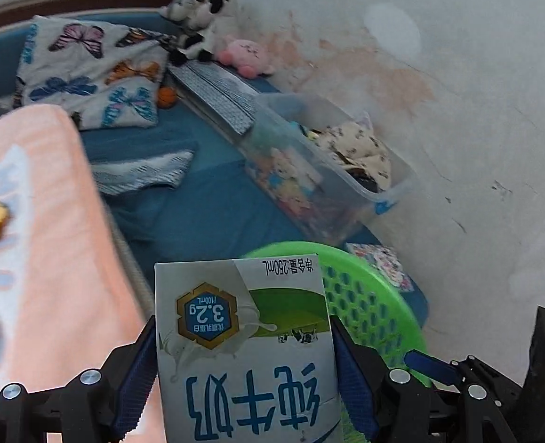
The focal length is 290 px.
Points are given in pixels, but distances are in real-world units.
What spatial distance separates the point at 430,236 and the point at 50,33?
1.431 m

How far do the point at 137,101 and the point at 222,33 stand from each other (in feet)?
1.428

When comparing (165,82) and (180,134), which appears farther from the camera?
(165,82)

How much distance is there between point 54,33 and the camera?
2.061 feet

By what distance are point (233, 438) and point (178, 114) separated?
1.124 metres

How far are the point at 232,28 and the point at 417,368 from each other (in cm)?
122.2

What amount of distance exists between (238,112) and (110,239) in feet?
2.426

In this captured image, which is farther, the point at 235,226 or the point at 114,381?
the point at 235,226

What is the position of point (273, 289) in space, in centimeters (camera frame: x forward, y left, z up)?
(10.3, 0.0, -2.5)

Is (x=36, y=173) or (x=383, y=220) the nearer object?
(x=36, y=173)

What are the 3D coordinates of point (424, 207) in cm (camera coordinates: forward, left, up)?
(79.0, -46.1, 5.0)

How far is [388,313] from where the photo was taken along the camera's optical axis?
1.130 feet

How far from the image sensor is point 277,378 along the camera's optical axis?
8.7 cm

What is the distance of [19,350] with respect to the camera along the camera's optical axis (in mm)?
148

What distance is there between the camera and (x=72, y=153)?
30.9 cm

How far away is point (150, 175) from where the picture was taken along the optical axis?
73.2cm

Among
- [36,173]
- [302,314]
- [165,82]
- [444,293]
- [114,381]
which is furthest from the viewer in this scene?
[165,82]

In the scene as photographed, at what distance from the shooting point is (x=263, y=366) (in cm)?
8.8

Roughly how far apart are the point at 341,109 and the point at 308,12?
38.8 cm

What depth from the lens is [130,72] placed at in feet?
2.899

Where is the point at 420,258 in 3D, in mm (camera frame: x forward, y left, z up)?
(842, -477, -108)

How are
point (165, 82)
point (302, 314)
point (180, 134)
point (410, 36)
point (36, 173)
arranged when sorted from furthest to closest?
point (165, 82) > point (180, 134) > point (410, 36) > point (36, 173) > point (302, 314)

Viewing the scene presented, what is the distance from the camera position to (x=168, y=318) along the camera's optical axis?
91 mm
